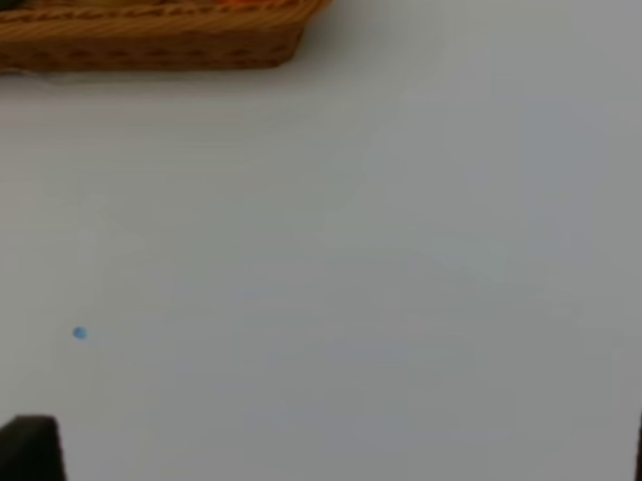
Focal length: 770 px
What is the depth value of pixel (8, 49)? A rough figure will do.
458 mm

Pixel (340, 391) is how far from the camera? A rough figure will do.
380 mm

Under 260 mm from the camera, pixel (190, 458)? Yes or no?
no

Checking: how far is pixel (502, 368) from my camera right now? A rough figure will do.
384 mm

Which is closer to the camera if you compare pixel (392, 261) and pixel (279, 471)?
pixel (279, 471)

Guess how far pixel (112, 376) is from the lens. A rough figure will do.
389 mm

